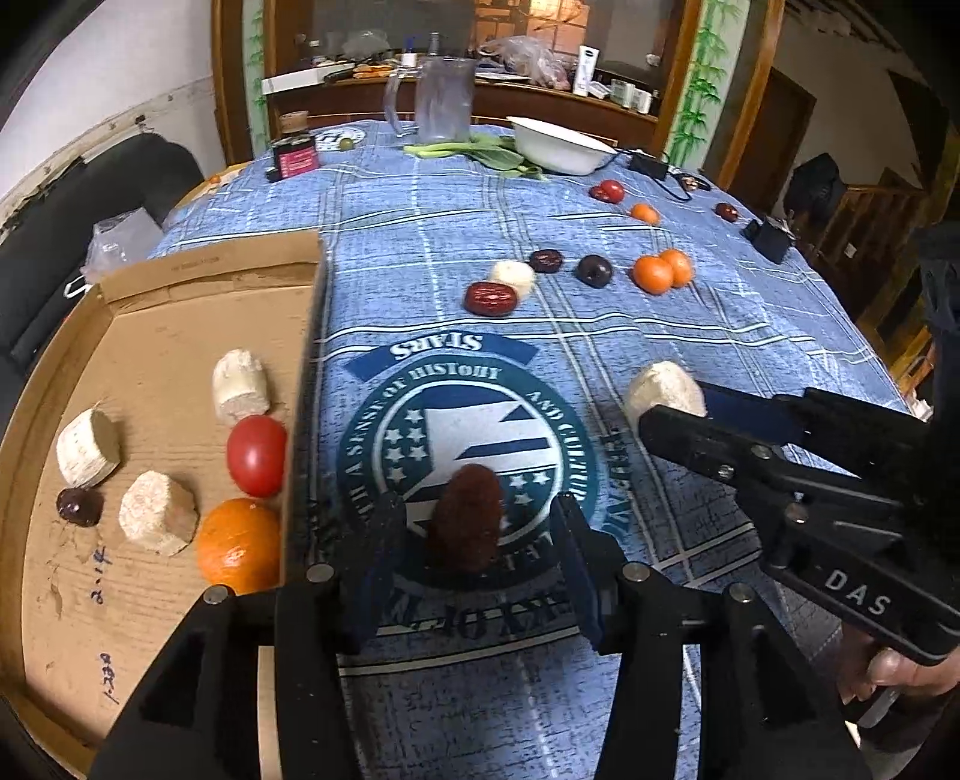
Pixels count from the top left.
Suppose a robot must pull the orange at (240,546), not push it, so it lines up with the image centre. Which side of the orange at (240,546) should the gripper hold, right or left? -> Right.
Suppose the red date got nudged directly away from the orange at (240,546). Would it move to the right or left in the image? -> Right.
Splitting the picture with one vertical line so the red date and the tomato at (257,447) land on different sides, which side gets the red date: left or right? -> Right.
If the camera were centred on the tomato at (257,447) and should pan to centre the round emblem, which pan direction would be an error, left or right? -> Left.
